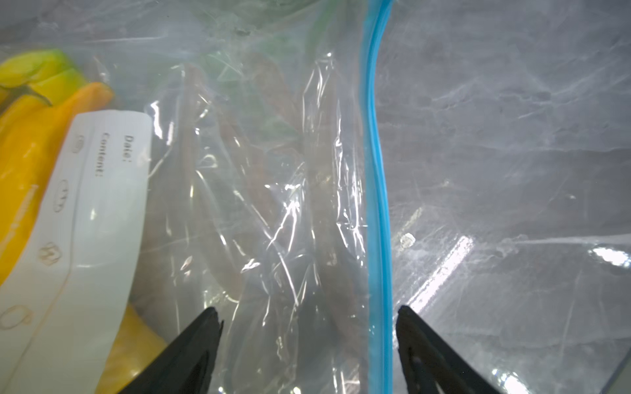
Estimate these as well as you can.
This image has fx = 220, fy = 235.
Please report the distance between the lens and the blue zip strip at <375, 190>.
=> 14.2 cm
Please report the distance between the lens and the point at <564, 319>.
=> 12.5 cm
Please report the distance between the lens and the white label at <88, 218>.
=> 10.5 cm
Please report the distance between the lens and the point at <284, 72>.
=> 15.7 cm
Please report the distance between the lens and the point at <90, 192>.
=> 10.8 cm
